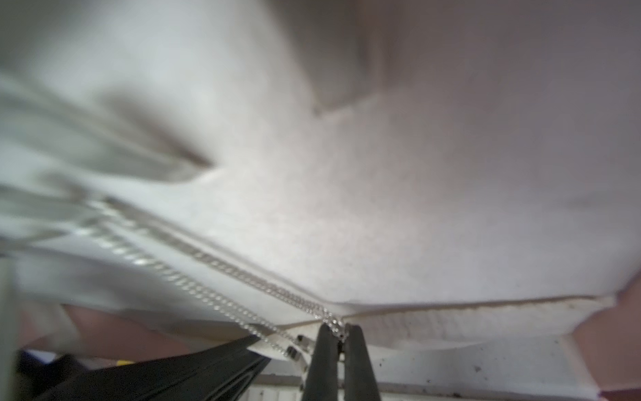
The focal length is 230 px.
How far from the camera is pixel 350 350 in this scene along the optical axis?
0.077m

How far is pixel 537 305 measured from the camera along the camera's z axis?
0.250ft

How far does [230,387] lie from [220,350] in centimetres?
2.6

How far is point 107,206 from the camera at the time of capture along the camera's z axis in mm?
50

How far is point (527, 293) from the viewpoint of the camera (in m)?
0.073

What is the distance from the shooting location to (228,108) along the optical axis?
0.037 metres

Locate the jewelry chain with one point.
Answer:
[221,263]

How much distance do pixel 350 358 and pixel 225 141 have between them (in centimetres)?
7.0

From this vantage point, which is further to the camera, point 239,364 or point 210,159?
point 239,364

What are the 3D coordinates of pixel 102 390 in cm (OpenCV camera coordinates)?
(-9.4, 7.6, 10.4)

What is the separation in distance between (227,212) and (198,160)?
12mm

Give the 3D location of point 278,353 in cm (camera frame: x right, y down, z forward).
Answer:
(-2.6, 8.8, 14.4)

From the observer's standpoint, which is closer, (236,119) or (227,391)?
(236,119)

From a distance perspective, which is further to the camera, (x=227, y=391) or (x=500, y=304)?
(x=227, y=391)

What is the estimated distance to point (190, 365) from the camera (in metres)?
0.124

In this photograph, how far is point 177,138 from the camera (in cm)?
4.0

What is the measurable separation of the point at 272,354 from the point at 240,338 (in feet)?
0.074

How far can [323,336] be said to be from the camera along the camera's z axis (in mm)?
84
